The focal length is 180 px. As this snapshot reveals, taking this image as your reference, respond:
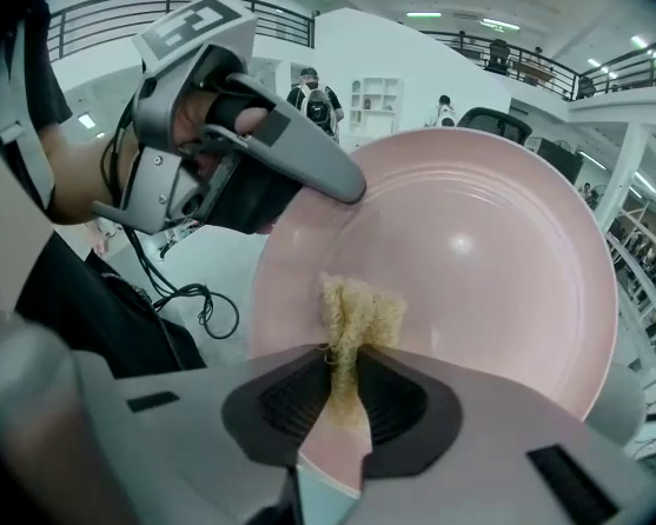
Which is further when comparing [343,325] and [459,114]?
[459,114]

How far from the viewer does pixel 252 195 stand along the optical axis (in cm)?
12.7

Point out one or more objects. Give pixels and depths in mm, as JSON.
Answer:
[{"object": "sponge", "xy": [351, 316], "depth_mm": 87}]

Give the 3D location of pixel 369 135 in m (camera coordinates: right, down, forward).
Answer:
(0.741, -2.405, 2.851)

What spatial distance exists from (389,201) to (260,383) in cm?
13.7

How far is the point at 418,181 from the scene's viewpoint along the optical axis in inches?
4.84

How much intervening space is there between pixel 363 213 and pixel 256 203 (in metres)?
0.08

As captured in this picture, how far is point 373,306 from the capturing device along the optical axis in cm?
9.1

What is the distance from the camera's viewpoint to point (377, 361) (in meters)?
0.07

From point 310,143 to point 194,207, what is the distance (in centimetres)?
9.7

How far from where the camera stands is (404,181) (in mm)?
126

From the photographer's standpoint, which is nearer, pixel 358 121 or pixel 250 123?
pixel 250 123

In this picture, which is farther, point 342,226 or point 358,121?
point 358,121

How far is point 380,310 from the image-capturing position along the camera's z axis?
0.09m

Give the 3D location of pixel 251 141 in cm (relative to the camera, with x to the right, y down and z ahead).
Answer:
(-5.0, -7.6, 9.5)

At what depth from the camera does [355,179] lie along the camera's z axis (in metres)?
0.12

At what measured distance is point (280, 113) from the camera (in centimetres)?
9.2

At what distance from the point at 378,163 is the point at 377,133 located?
11.849ft
